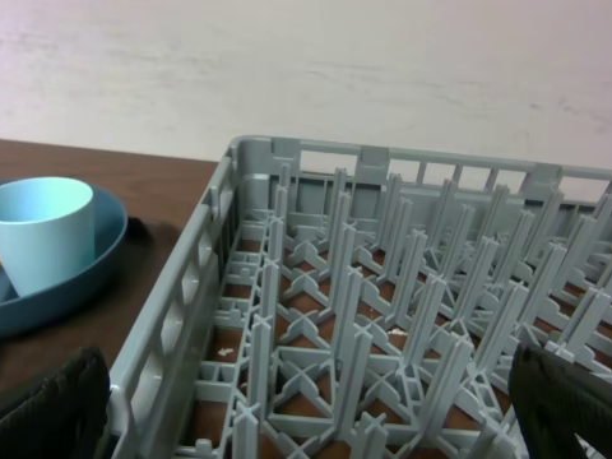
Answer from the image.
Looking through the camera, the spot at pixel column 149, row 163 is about 58.5 cm away.
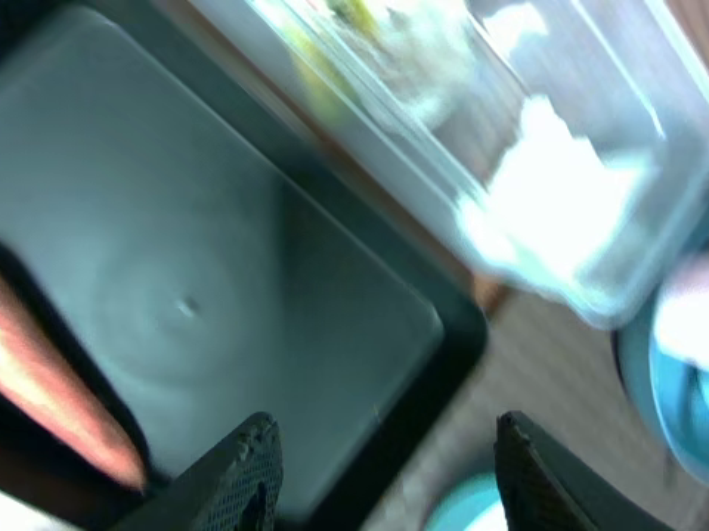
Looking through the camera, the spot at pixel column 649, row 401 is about 29.6 cm away.
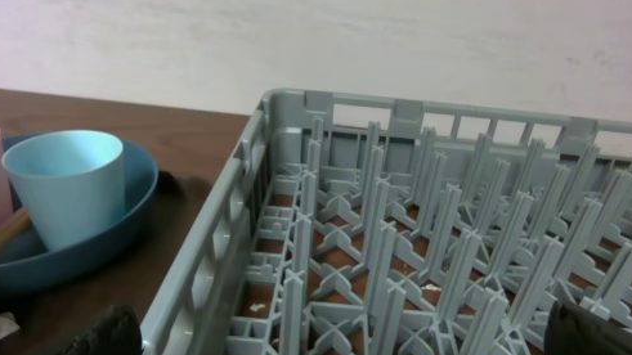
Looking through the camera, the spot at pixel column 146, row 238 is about 36.9 cm away.
